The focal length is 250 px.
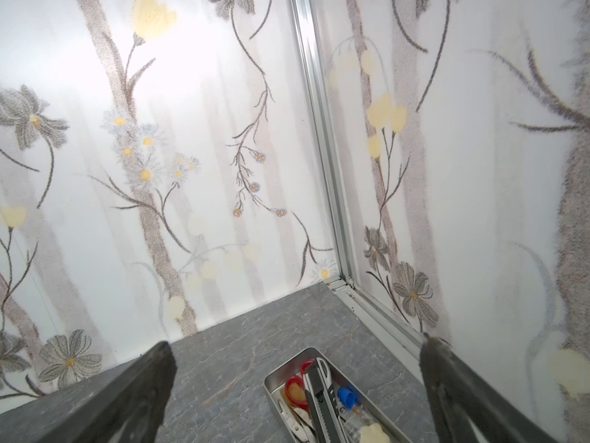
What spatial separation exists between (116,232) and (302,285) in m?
0.416

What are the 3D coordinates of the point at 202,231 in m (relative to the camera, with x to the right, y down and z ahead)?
(-0.200, 0.019, 0.545)

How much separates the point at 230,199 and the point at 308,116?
0.253 m

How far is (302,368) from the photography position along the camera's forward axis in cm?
36.9

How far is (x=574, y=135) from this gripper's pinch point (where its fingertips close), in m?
0.262

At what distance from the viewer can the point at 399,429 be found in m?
0.250

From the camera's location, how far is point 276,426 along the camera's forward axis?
0.312 metres

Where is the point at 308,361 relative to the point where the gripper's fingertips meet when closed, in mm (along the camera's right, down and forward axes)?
(21, 145, 278)

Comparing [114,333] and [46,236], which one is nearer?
[46,236]

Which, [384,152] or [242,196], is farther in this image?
[242,196]

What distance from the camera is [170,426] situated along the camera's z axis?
34.8 cm

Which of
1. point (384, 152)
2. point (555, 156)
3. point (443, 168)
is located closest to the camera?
point (555, 156)

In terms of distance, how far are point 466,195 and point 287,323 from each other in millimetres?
358

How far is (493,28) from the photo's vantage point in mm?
217

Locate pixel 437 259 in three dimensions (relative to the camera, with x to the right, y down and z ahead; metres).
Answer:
(0.206, 0.051, 0.361)

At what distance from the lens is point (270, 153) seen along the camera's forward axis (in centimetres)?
56.5

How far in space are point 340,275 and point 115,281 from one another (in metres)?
0.495

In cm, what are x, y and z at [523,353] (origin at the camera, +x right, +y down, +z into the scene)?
(25.6, 13.8, 28.3)

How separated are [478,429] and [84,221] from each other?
1.993ft

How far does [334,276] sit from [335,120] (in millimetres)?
354

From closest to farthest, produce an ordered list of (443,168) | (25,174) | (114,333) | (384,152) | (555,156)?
1. (555,156)
2. (443,168)
3. (384,152)
4. (25,174)
5. (114,333)

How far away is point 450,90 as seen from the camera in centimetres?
27.1

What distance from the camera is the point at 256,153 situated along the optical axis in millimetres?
555

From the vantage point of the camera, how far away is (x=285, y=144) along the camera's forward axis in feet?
1.872

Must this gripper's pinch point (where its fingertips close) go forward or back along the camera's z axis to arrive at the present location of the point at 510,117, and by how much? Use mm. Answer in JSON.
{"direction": "forward", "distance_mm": 130}

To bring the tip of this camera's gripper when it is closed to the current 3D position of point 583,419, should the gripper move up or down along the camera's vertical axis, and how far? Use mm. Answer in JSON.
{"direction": "down", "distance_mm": 133}
